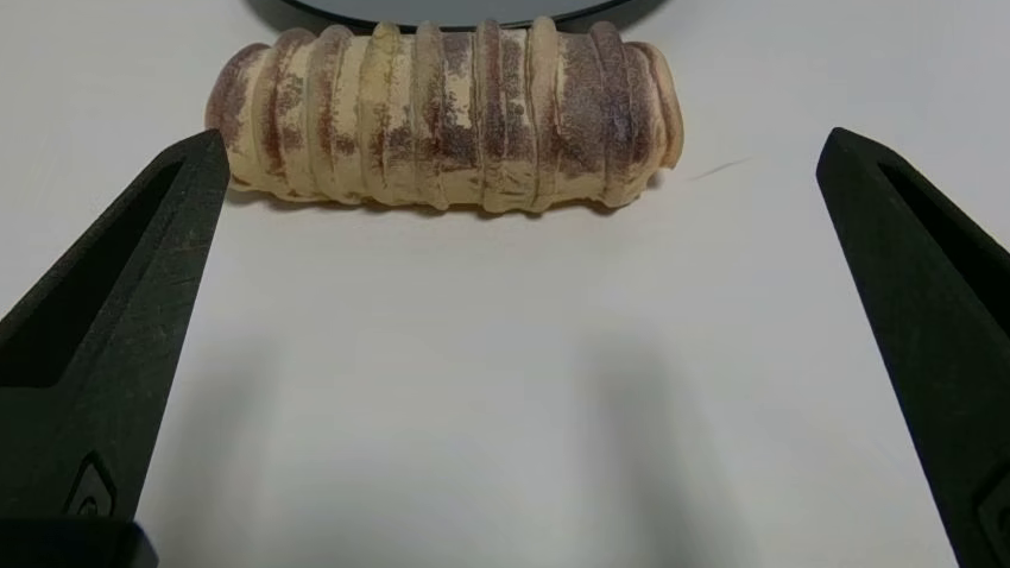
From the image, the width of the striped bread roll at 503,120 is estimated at 5.8 centimeters.
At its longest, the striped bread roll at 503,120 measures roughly 15.0 centimeters.
